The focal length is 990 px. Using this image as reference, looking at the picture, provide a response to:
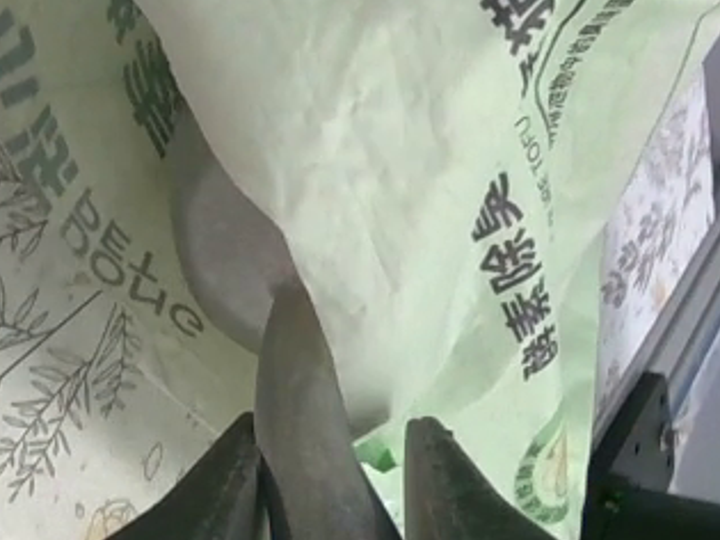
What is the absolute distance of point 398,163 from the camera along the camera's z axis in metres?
0.139

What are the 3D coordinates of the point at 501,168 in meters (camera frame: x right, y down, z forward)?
(0.022, -0.016, 0.156)

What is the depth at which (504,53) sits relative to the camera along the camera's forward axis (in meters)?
0.143

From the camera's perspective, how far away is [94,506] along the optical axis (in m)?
0.211

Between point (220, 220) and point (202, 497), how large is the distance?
2.52 inches

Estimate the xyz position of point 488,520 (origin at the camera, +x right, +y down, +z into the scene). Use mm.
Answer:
(13, 25, 98)

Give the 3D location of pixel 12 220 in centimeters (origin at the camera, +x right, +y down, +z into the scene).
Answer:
(-6.7, -0.9, 19.0)

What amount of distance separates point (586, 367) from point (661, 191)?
31.8cm

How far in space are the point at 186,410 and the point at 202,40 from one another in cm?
12.6

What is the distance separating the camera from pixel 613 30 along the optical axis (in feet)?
0.538

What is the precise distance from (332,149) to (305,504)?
0.047 meters

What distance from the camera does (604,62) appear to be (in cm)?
16.8

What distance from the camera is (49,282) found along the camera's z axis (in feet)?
0.649

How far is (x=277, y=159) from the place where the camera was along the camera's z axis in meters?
0.130

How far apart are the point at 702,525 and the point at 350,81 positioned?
33.4 cm

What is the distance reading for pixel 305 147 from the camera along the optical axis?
0.131 metres

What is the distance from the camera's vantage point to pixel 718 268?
0.592 meters
